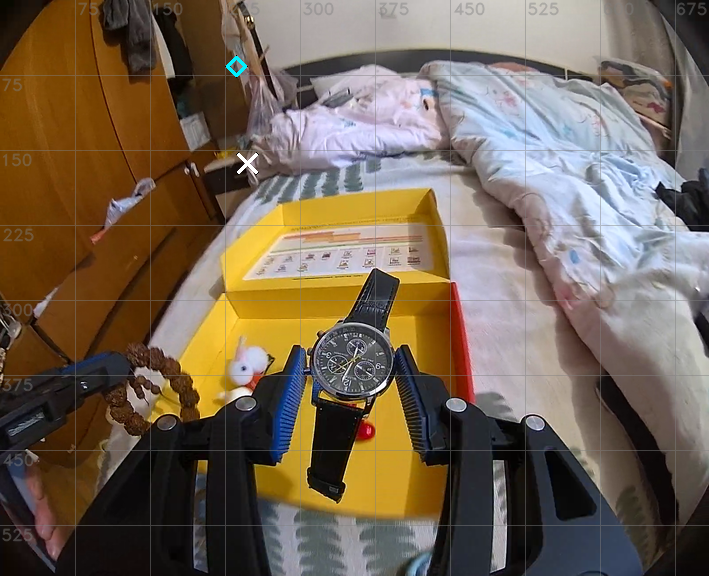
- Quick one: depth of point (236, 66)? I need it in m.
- I'd estimate 0.916m.
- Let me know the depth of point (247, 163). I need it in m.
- 0.906m, roughly.
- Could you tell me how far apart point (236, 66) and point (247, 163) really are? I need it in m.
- Looks like 0.610m.
